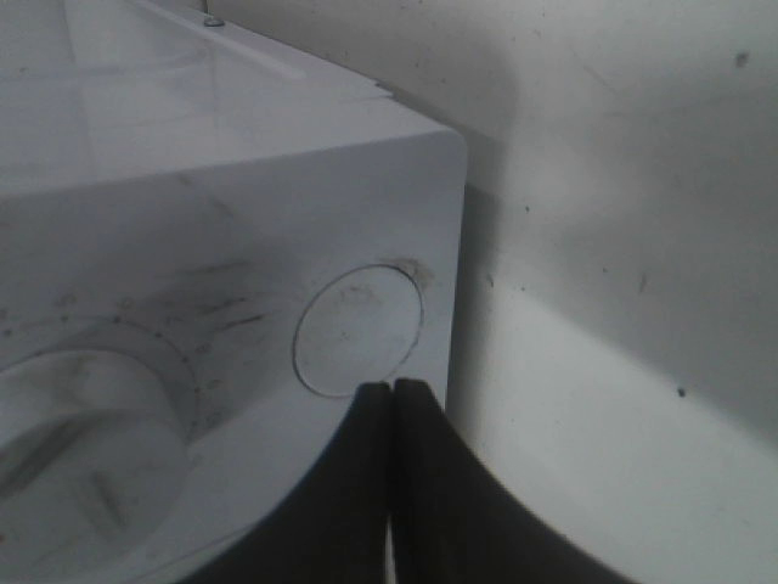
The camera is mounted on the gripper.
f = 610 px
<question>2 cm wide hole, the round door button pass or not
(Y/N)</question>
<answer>N.</answer>
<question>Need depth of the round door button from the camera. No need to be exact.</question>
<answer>It's 15 cm away.</answer>
